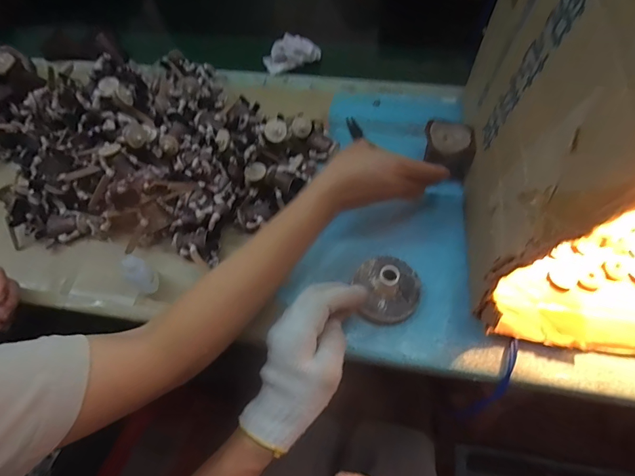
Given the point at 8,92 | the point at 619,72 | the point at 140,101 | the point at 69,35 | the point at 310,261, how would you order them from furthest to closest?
the point at 69,35
the point at 8,92
the point at 140,101
the point at 310,261
the point at 619,72

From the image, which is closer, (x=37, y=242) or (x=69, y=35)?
(x=37, y=242)

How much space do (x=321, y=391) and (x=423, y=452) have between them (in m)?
0.259

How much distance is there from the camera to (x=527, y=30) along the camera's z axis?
35.7 centimetres

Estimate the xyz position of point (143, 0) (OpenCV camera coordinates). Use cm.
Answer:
(-39.6, -54.1, 87.3)

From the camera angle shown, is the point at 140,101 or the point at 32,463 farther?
the point at 140,101

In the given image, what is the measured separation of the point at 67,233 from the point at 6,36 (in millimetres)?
562

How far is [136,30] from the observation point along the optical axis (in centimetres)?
89.1

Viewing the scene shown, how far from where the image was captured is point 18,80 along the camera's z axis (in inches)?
23.77

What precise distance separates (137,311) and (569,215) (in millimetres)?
447

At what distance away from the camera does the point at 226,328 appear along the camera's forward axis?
362 millimetres

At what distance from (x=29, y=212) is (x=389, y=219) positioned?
0.456m

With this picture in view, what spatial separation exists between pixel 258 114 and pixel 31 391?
43.6 centimetres

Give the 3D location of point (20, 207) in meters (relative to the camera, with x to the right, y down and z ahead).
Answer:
(-0.371, -0.038, 0.479)

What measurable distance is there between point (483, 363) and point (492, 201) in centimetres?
17.0

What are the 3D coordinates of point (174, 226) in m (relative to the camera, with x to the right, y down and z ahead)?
(-0.179, -0.014, 0.479)

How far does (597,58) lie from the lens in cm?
25.8

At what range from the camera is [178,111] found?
55.6 cm

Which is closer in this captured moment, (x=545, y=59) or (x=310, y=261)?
(x=545, y=59)

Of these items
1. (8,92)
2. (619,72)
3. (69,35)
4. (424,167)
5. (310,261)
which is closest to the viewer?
(619,72)

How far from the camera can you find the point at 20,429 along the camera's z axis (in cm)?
26.7

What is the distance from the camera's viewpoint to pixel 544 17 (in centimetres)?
33.1

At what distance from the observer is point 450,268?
451mm
